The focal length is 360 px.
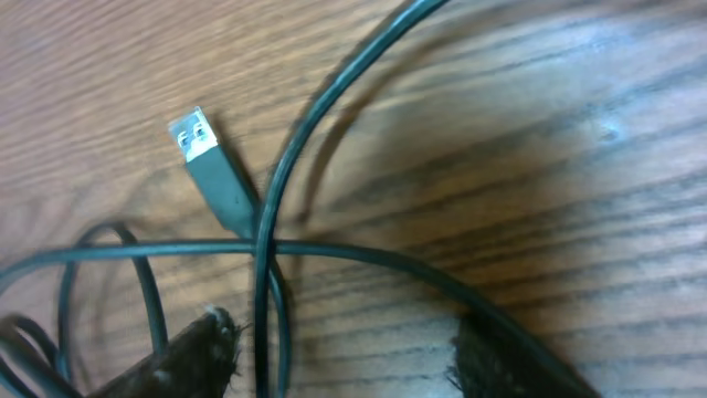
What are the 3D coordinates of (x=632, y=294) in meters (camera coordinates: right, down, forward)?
(0.067, 0.023, 0.085)

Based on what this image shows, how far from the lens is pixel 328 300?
4.56 inches

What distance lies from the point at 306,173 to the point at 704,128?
0.098 meters

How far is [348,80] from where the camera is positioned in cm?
10.5

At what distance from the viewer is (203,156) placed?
12.0cm

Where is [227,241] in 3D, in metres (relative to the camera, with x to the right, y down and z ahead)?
(-0.044, 0.016, 0.127)

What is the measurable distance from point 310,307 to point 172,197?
69 millimetres

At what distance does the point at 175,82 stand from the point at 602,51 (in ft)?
0.437

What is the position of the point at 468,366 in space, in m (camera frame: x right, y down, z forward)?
(0.031, 0.045, 0.094)

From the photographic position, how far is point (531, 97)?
8.9 centimetres

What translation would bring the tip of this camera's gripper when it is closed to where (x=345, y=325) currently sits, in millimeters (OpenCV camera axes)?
(-1, 6, 20)

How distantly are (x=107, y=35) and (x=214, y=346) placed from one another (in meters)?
0.133

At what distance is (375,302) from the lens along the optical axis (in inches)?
4.32

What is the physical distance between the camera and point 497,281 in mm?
96

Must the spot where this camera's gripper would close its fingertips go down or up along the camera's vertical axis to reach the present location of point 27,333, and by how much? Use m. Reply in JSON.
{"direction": "down", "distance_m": 0.035}

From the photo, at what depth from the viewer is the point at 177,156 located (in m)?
0.135

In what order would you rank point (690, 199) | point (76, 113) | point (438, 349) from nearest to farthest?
1. point (690, 199)
2. point (438, 349)
3. point (76, 113)

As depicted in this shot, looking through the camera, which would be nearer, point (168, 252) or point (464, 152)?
point (464, 152)

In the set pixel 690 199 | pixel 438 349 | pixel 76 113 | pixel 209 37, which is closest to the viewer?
pixel 690 199

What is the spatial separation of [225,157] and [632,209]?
0.115 m

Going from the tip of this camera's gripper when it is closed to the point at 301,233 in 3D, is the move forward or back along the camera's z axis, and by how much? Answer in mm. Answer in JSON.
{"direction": "forward", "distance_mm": 23}

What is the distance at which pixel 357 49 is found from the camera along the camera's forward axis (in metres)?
0.104

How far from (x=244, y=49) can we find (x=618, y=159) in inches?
4.41

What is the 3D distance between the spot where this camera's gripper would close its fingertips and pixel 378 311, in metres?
0.017

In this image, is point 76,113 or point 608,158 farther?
point 76,113

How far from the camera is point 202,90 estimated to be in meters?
0.127
